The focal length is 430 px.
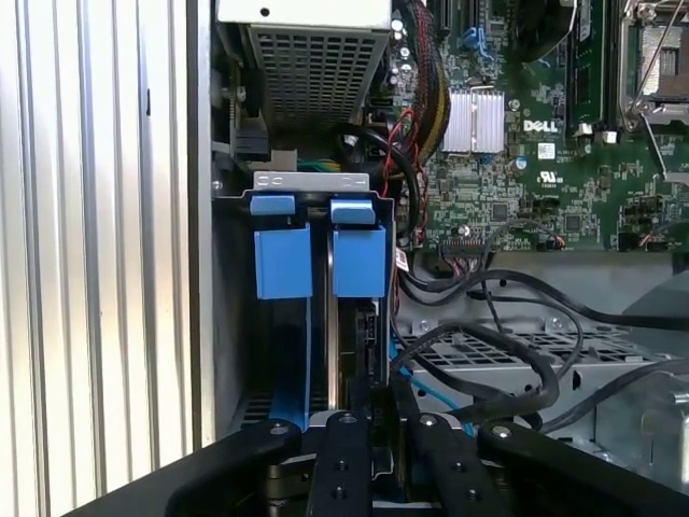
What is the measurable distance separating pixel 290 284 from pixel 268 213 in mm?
28

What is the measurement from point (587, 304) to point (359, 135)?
0.763 ft

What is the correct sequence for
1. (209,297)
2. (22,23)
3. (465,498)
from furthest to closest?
(22,23), (209,297), (465,498)

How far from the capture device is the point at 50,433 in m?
0.30

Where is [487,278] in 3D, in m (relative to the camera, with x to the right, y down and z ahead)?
(0.103, 0.010, 0.305)

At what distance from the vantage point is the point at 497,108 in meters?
0.30

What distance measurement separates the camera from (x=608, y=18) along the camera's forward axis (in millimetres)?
306

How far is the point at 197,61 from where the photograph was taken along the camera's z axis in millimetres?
145

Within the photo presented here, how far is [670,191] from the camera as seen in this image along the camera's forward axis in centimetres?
32.5

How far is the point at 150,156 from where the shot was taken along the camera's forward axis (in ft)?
1.01

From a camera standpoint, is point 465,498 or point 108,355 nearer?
point 465,498

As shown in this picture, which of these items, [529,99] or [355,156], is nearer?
[355,156]

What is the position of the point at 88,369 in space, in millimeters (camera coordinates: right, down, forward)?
(-186, 77, 307)

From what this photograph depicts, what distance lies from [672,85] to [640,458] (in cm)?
27.5

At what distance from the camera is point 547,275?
329 millimetres

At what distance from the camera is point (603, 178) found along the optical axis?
0.32 meters

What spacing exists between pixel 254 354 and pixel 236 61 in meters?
0.18

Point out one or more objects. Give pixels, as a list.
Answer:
- black wire connector (366, 334)
